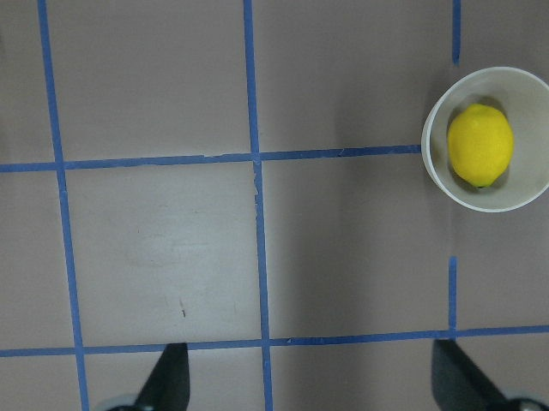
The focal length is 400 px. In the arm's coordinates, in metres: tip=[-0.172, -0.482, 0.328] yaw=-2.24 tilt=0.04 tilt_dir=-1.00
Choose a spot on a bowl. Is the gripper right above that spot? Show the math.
Bowl: pixel (509, 89)
Spot straight below the gripper: (285, 232)
Offset right in the image ≈ 0.252 m
Offset up in the image ≈ 0.162 m
Image right, in the arm's axes = (cos(yaw), sin(yaw)) = (cos(-2.24), sin(-2.24)) = (-0.620, -0.784)
Image up, in the arm's axes = (-sin(yaw), cos(yaw)) = (0.784, -0.620)
Move = offset right × image right + offset up × image up = 0.252 × (-0.620, -0.784) + 0.162 × (0.784, -0.620) = (-0.029, -0.298) m
Target = tip + move = (-0.172, -0.482) + (-0.029, -0.298) = (-0.201, -0.780) m
Length of the move = √((-0.029)² + (-0.298)²) = 0.299 m
Lined up (within 0.02 m)? 0.299 ≥ 0.02, so no
